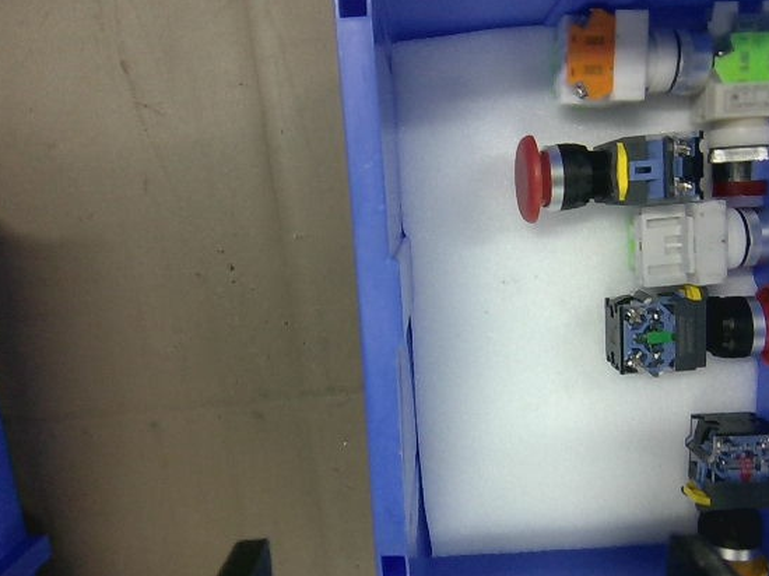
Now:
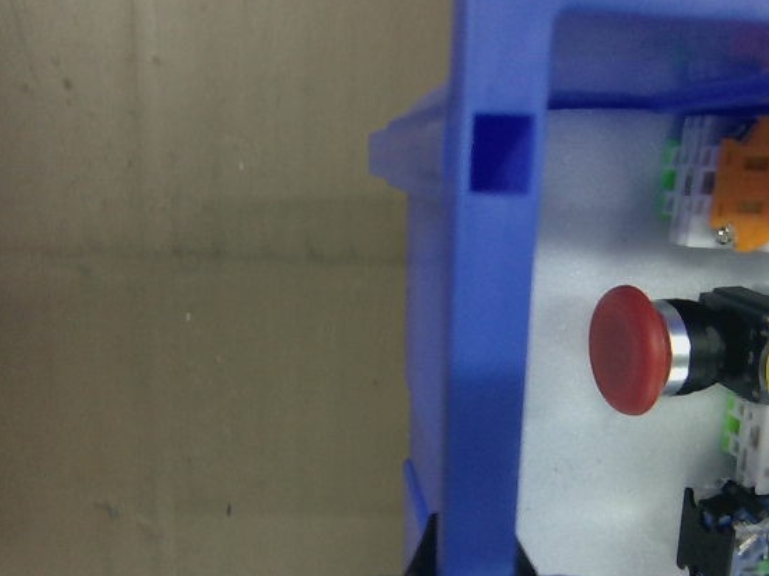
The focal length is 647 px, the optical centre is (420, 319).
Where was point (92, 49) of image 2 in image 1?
[255, 295]
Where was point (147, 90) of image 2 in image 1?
[302, 320]
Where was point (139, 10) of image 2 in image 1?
[289, 259]
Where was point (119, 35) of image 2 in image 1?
[275, 281]
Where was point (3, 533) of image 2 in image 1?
out of view
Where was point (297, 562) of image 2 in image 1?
out of view
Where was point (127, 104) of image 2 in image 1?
[287, 333]
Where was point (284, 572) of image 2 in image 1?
out of view
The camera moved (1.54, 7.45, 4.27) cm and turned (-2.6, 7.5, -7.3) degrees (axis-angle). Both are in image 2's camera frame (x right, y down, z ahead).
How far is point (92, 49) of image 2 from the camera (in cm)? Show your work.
Match in image 1: (255, 295)
Lens distortion: small
With the camera's turn undone = (255, 295) rotated by (2.6, -7.5, 7.3) degrees = (167, 237)
Shift in y = 237 − 49 = 188 px
Pixels from centre = 237 − 319 = -82 px
Depth = (focal length × move down − pixels from centre × move ahead) / shift = (647 × 7.45 − (-82) × 4.27) / 188 = (4820.15 − (-350.14)) / 188 = 5170.29 / 188 = 27.5 cm
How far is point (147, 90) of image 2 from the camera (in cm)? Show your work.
Match in image 1: (302, 320)
Lens distortion: small
With the camera's turn undone = (302, 320) rotated by (2.6, -7.5, 7.3) degrees = (215, 269)
Shift in y = 269 − 90 = 179 px
Pixels from centre = 269 − 319 = -50 px
Depth = (focal length × move down − pixels from centre × move ahead) / shift = (647 × 7.45 − (-50) × 4.27) / 179 = (4820.15 − (-213.5)) / 179 = 5033.65 / 179 = 28.1 cm
